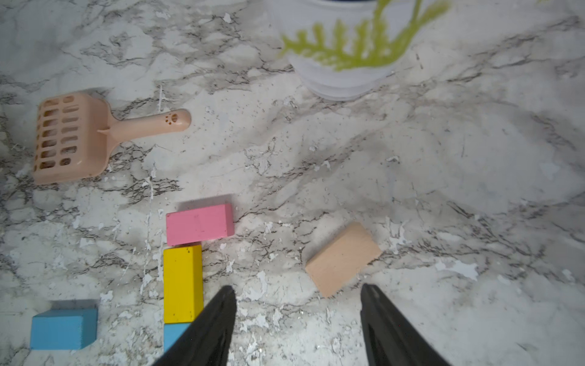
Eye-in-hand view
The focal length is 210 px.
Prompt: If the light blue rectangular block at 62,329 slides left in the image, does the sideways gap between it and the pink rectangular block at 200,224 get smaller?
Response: no

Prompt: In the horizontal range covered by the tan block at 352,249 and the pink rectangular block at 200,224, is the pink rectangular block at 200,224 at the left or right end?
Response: left

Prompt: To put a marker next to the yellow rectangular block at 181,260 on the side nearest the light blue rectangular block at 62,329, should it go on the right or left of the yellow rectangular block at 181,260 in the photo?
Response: left

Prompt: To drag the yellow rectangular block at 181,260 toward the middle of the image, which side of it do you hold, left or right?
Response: right

